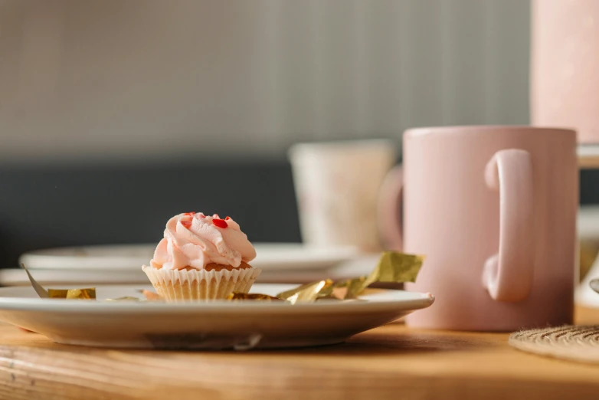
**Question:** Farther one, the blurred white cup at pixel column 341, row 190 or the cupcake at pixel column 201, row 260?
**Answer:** The blurred white cup

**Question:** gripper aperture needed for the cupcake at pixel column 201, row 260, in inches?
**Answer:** 1.9in

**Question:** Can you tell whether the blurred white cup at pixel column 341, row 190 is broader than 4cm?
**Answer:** Yes

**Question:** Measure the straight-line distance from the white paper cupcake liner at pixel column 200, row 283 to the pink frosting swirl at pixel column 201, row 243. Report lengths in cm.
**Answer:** 1.7cm

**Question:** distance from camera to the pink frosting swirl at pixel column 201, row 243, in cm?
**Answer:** 53.7cm

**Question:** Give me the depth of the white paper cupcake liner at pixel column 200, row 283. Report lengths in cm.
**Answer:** 53.5cm

